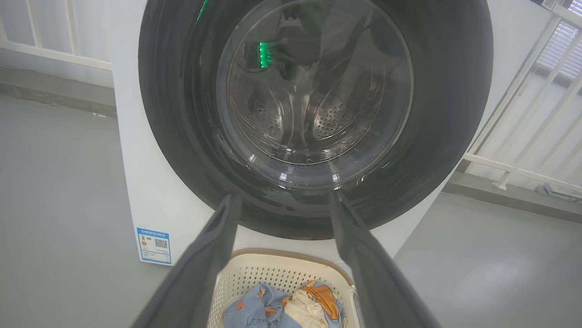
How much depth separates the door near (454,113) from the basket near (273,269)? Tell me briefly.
7.5 inches farther.
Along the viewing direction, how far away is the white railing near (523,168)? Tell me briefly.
Roughly 47.8 inches from the viewpoint.
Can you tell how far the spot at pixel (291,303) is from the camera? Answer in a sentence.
That's 17.3 inches.
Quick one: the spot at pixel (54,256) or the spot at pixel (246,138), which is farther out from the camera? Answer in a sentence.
The spot at pixel (54,256) is deeper.
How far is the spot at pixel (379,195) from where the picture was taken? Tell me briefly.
14.8 inches from the camera.
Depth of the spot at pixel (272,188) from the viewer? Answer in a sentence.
The camera is 15.4 inches from the spot at pixel (272,188).
